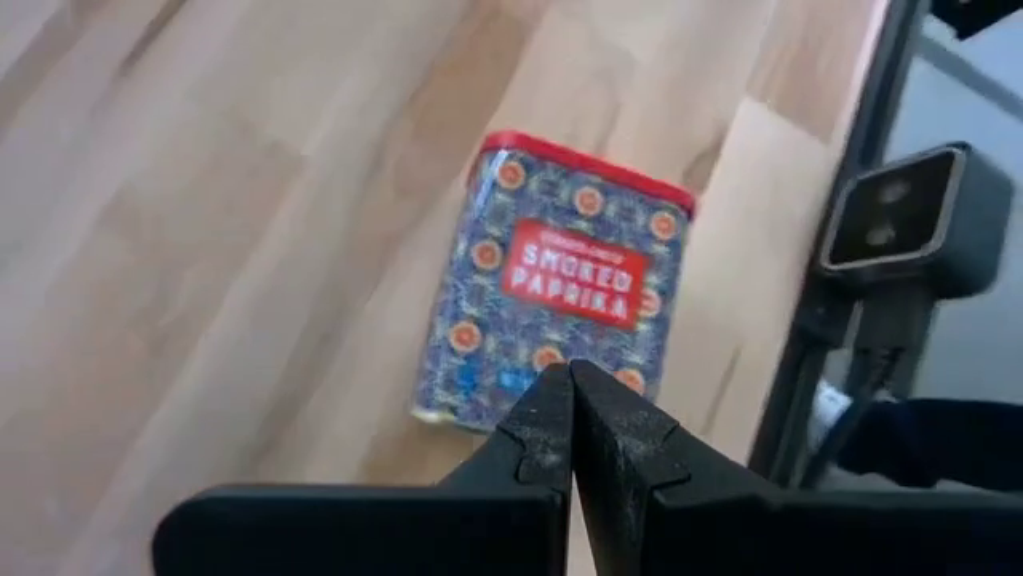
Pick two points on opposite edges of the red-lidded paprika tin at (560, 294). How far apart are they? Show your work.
Physical size ≈ 6.3 cm
Edges: (446, 271), (670, 316)
Size in pixels = √((670 − 446)² + (316 − 271)²) = 228 px
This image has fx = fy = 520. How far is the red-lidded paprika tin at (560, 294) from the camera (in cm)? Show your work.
Depth = focal length × physical size / size in pixels = 520 × 6.3 / 228 = 14.4 cm
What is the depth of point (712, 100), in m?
0.212
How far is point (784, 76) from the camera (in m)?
0.223
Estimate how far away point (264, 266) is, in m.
0.162
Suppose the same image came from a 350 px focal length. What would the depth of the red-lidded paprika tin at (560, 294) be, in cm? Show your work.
Depth = focal length × physical size / size in pixels = 350 × 6.3 / 228 = 9.7 cm
